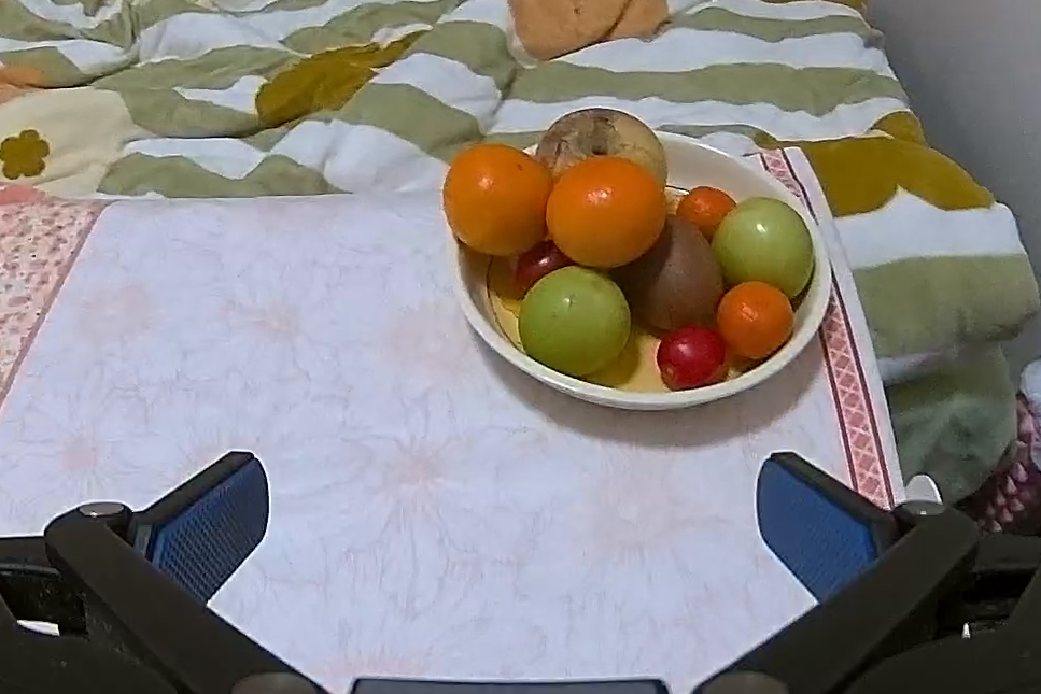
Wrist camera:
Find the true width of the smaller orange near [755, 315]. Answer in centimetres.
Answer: 3.6 cm.
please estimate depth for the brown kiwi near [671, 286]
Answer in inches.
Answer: 15.1 in.
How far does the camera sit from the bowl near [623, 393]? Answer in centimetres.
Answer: 34.7 cm.
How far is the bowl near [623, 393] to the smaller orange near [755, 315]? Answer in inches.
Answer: 3.0 in.
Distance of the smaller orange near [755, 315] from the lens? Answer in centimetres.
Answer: 36.7 cm.
